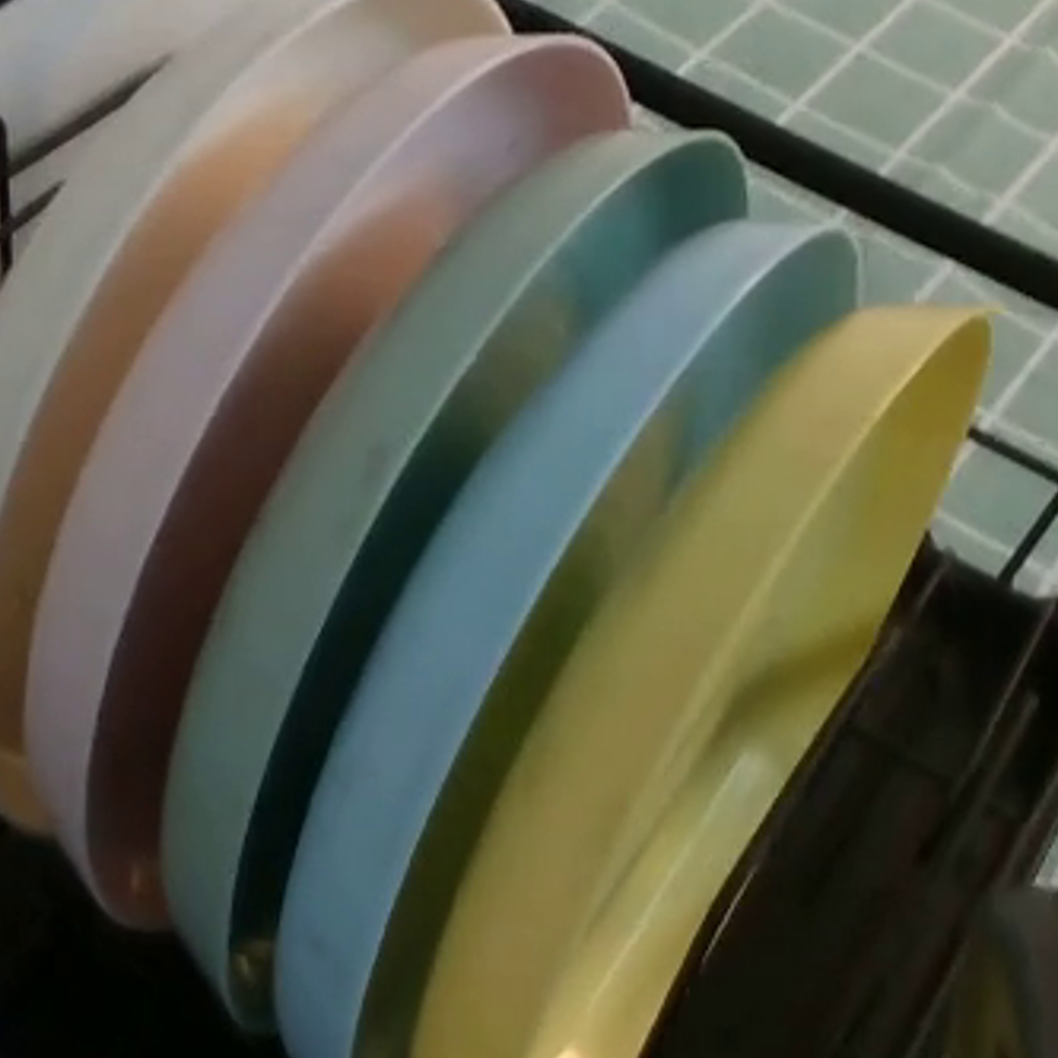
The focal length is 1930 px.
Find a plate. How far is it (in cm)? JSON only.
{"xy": [243, 357], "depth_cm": 29.6}
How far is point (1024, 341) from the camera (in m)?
0.601
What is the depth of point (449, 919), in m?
0.285
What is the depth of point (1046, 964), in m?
0.101
